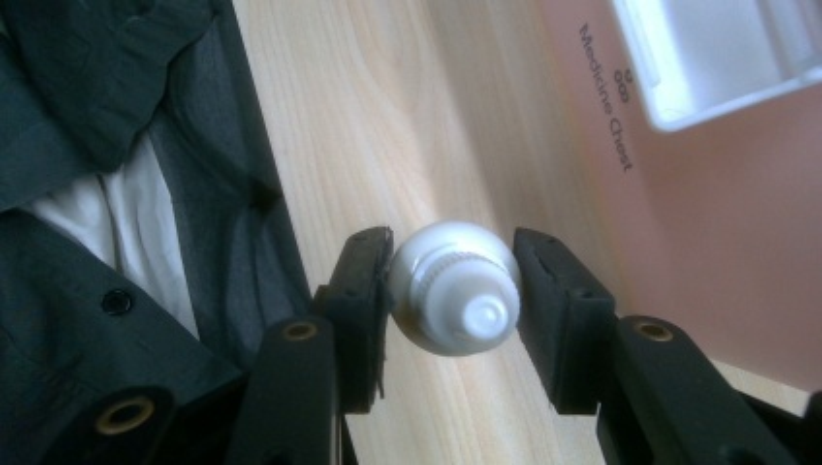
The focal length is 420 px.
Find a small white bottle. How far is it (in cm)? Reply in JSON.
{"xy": [454, 272], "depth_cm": 8.1}
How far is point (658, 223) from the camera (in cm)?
14.6
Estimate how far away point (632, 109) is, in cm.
13.8
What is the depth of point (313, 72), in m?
0.183
